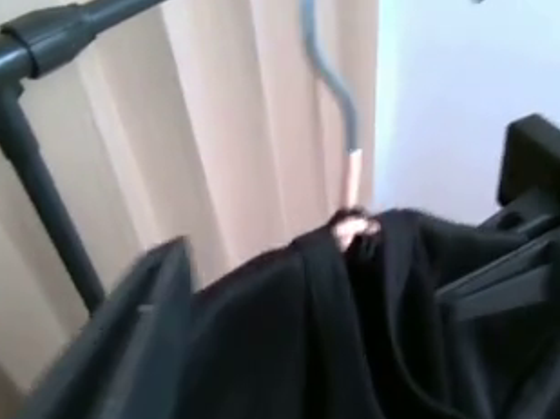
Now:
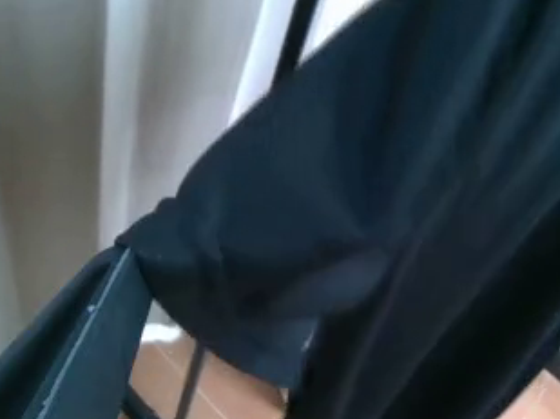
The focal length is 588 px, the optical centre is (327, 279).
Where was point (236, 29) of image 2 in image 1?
[119, 242]
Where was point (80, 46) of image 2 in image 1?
out of view
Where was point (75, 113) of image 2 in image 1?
out of view
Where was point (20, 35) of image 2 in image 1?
out of view
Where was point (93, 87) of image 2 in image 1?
out of view
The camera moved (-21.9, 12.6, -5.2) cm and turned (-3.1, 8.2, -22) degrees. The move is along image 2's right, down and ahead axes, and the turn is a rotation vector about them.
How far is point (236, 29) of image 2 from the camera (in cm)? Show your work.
Same point in image 1: (119, 242)
Lens distortion: small
With the camera's turn undone = (119, 242) rotated by (3.1, -8.2, 22) degrees = (57, 110)
Disparity in x = 57 - 236 = -179 px
Pixels from centre = 57 - 327 = -270 px
Depth = (focal length × move right - pixels from centre × move ahead) / disparity = (588 × (-21.9) - (-270) × (-5.2)) / (-179) = (-12877.2 - 1404) / (-179) = -14281.2 / (-179) = 79.8 cm
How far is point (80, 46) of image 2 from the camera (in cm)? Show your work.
Same point in image 1: out of view, so can't triangulate
Depth by eye ≈ 63.2 cm
